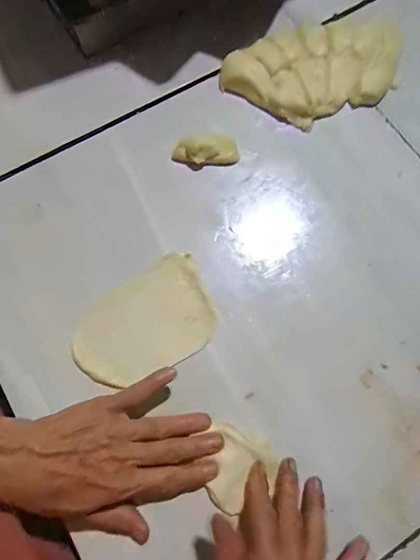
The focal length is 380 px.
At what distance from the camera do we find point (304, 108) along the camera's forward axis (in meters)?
0.438

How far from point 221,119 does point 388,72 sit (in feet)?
0.688

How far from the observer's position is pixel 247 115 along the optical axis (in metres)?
0.441

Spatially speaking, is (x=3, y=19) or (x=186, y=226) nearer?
(x=3, y=19)

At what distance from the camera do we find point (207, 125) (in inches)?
17.11

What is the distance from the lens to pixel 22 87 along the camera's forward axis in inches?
17.39

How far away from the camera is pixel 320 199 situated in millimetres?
457

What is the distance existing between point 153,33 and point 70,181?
22.5 centimetres

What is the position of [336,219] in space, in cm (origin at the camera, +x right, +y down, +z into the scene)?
(15.2, -7.3, 46.0)

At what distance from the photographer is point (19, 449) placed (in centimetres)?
27.9

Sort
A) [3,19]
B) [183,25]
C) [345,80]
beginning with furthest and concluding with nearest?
[183,25] > [345,80] > [3,19]

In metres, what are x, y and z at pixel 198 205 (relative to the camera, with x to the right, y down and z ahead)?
(-0.014, -0.091, 0.469)

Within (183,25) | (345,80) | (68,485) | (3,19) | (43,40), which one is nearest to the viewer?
(68,485)

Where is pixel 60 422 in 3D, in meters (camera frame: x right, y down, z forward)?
(-0.116, 0.111, 0.300)

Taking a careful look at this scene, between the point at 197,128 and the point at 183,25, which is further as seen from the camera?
the point at 183,25

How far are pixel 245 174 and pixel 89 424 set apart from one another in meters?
0.315

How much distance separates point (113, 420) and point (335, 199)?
34.0 cm

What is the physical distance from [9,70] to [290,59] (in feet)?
1.013

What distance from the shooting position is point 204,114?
0.437m

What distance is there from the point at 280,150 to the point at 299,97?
6.1cm

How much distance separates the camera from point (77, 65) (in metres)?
0.460

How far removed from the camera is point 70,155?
0.425 m

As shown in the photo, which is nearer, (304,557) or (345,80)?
(304,557)
